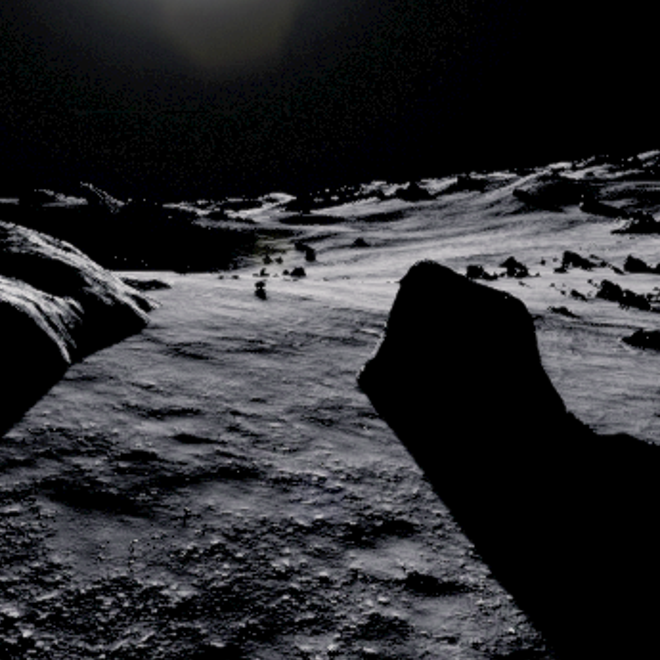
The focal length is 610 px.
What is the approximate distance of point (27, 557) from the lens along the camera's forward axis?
6.01 m

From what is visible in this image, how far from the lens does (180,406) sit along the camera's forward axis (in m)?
10.0

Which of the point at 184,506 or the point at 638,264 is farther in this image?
the point at 638,264

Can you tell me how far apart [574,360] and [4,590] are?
1491cm

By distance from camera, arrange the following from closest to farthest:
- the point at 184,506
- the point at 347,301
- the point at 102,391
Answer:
the point at 184,506 → the point at 102,391 → the point at 347,301

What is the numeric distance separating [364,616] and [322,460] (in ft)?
10.4

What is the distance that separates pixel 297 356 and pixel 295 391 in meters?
2.31

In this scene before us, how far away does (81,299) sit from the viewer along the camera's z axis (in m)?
13.8

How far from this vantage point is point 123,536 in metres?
6.51

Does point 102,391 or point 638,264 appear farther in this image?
point 638,264

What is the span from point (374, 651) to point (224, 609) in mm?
1434

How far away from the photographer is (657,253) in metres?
64.6

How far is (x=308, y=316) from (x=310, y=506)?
36.5 ft

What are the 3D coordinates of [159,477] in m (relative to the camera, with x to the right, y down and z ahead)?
(-2.25, 1.95, 7.77)

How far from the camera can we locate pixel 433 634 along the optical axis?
562 cm

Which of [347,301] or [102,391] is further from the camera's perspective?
[347,301]

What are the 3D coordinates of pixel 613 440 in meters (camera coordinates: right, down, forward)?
(3.85, 1.57, 8.64)

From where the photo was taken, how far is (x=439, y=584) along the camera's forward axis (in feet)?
20.7

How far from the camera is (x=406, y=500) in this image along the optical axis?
792 cm

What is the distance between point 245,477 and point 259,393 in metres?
3.19

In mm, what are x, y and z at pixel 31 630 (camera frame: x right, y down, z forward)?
(-2660, 2676, 5124)

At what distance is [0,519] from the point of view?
6.56 m

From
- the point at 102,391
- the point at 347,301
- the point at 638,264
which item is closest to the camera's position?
the point at 102,391
